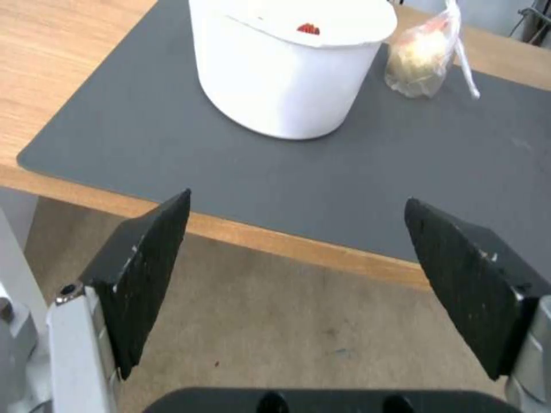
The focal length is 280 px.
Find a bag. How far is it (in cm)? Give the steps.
Pixel: (422, 55)
Opposite edges: (386, 67), (463, 48)
Apparent size = sqrt((463 - 386)^2 + (67 - 48)^2) = 79 px
Actual size: about 10.7 cm
Depth = focal length * actual size / apparent size = 280 * 10.7 / 79 = 37.9 cm
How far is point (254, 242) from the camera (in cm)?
23.6
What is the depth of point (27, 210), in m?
0.959
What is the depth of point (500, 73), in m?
0.564
